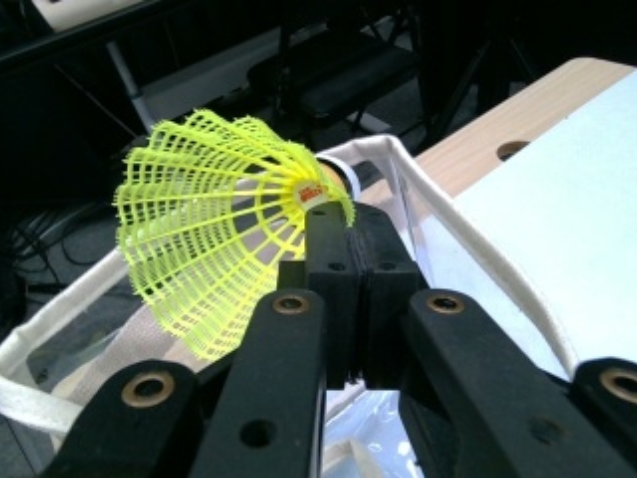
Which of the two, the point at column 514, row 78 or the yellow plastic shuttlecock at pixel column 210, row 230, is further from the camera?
point at column 514, row 78
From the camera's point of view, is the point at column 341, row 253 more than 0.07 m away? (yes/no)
yes
